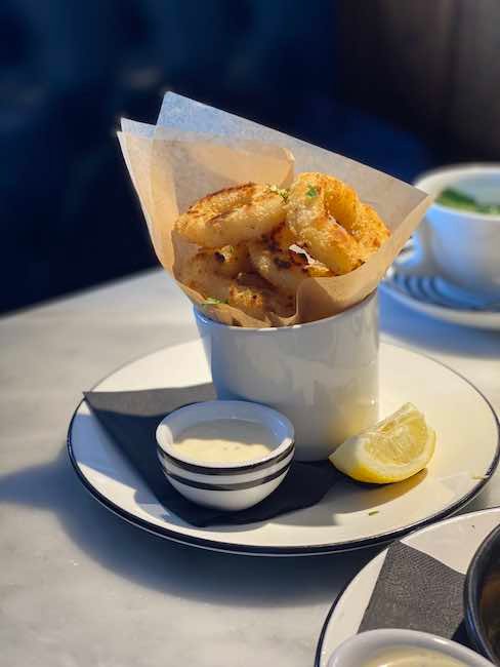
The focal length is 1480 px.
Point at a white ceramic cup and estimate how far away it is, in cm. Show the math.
Location: (303, 373)
Opposite edges: (205, 350), (377, 389)
Span in the image = sqrt((377 - 205)**2 + (389 - 350)**2) = 176 px
Real span ~ 8.7 cm
Distance = focal length * real span / span in the image = 1480 * 8.7 / 176 = 73.2 cm
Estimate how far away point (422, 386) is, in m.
0.79
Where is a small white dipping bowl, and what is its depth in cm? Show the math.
Location: (223, 473)
Opposite edges: (158, 455), (292, 458)
Span in the image = sqrt((292 - 158)**2 + (458 - 455)**2) = 134 px
Real span ~ 6.1 cm
Distance = focal length * real span / span in the image = 1480 * 6.1 / 134 = 67.4 cm
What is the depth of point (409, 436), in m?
0.72
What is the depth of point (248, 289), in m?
0.73
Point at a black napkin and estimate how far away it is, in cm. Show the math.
Location: (142, 456)
Opposite edges: (85, 398), (310, 505)
Span in the image = sqrt((310 - 85)**2 + (505 - 398)**2) = 249 px
Real span ~ 12.3 cm
Distance = focal length * real span / span in the image = 1480 * 12.3 / 249 = 73.1 cm
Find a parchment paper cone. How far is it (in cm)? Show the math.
Location: (256, 160)
Opposite edges: (121, 139), (398, 249)
Span in the image = sqrt((398 - 121)**2 + (249 - 139)**2) = 298 px
Real span ~ 15.6 cm
Distance = focal length * real span / span in the image = 1480 * 15.6 / 298 = 77.5 cm
